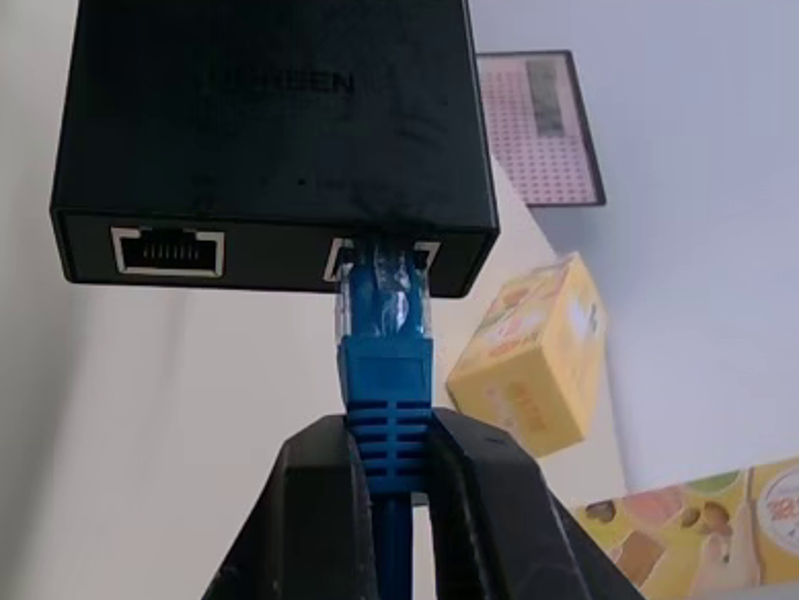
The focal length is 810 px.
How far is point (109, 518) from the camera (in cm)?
22.8
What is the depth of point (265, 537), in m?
0.074
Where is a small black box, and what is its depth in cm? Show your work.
Location: (286, 114)
Opposite edges: (63, 115), (484, 131)
Apparent size = √((484 - 63)² + (131 - 115)²) = 421 px
Real size ≈ 6.3 cm
Depth = focal length · real size / apparent size = 810 · 6.3 / 421 = 12.1 cm
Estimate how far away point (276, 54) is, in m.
0.128
